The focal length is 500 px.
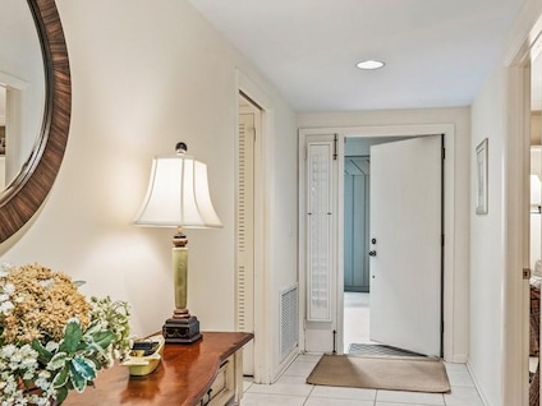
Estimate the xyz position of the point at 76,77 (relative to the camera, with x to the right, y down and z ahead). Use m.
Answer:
(-0.62, -0.40, 1.68)

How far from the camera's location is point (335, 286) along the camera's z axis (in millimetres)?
4702

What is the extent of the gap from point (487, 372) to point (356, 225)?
5.57 metres

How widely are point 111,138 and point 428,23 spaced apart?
1.75 m

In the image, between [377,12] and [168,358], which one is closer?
[168,358]

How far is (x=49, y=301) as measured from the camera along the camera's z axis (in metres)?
0.98

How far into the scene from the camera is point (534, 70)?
12.2 ft

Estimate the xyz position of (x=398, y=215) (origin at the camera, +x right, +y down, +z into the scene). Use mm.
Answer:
(1246, 120, 4867)

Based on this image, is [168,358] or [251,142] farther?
[251,142]

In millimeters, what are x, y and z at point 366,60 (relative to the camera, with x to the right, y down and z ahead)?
(614, -910, 3248)

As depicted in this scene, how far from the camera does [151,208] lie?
182cm

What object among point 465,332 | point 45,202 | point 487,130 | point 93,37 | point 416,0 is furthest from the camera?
point 465,332

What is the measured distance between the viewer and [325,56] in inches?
126

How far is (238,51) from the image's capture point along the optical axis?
3155 millimetres

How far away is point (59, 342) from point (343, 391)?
305 centimetres

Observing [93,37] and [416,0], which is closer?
[93,37]

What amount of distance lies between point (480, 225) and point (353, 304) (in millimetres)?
4335

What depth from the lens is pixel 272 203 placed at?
3.93 metres

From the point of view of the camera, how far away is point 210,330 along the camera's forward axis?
2.66 metres

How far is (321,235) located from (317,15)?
2509 mm

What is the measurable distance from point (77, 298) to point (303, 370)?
3.41 m

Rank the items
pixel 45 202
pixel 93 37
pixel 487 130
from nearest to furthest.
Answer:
1. pixel 45 202
2. pixel 93 37
3. pixel 487 130

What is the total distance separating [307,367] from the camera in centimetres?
427
